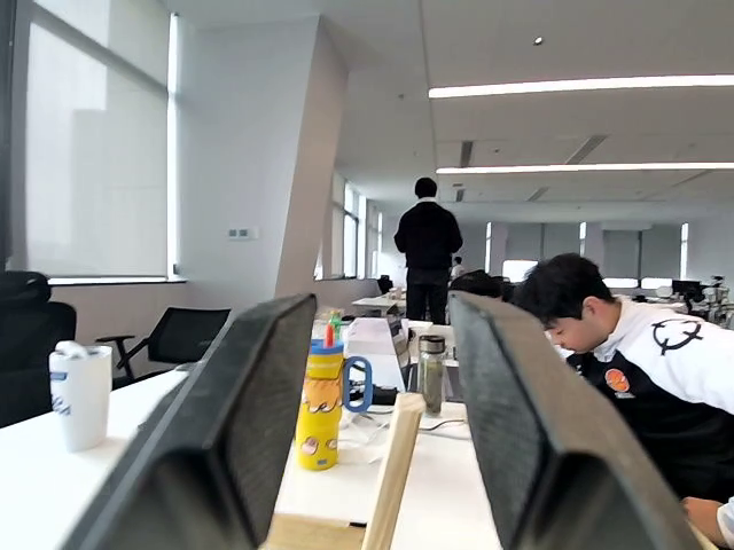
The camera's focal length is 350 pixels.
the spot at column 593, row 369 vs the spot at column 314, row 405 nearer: spot at column 314, row 405
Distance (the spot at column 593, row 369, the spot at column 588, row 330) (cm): 13.4
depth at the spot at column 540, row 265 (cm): 91.6
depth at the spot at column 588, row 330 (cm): 86.9
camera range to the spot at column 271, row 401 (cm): 6.8
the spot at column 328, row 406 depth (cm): 56.6
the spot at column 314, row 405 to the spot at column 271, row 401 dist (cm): 52.3
